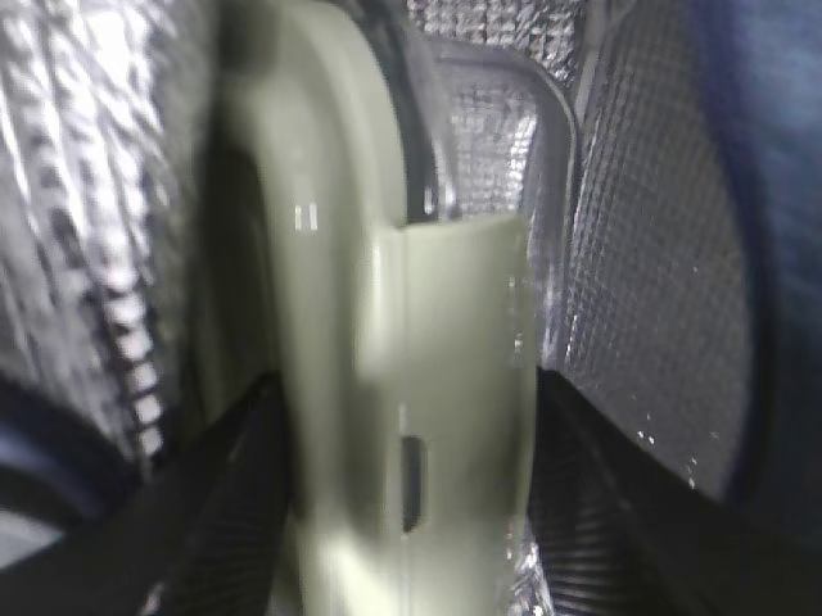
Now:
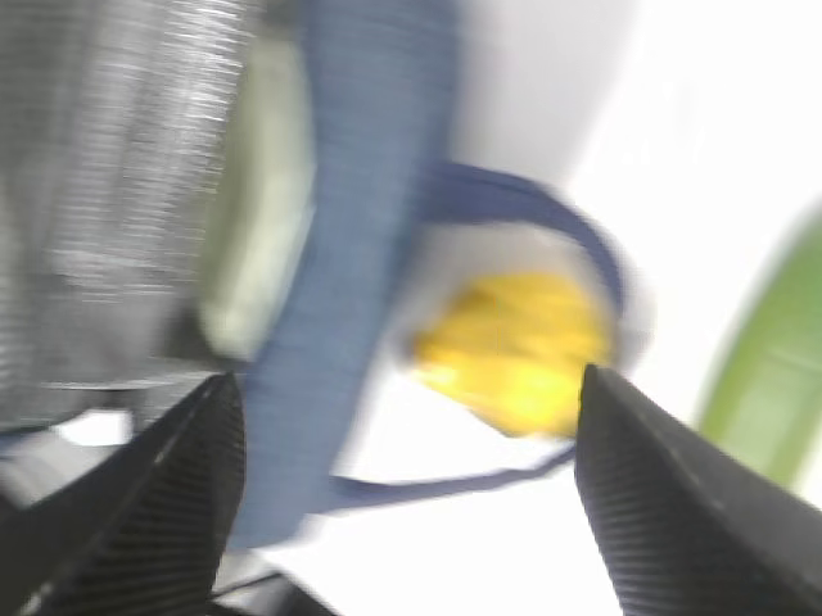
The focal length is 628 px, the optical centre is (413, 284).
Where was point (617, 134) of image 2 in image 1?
out of view
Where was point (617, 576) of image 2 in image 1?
on the gripper
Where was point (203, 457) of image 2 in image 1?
on the gripper
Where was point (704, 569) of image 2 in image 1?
on the gripper
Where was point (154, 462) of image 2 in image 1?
on the gripper
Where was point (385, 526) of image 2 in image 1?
out of view
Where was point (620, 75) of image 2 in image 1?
out of view
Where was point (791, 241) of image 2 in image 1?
out of view
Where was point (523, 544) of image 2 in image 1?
out of view
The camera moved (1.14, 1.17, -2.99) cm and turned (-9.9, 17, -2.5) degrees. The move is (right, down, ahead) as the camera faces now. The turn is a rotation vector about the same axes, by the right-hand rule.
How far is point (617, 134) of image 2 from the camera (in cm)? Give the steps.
In image 1: out of view, so can't triangulate
Depth ~ 27.8 cm
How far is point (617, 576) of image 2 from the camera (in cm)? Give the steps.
In image 1: it moves with the camera, so can't triangulate
Depth ~ 10.3 cm
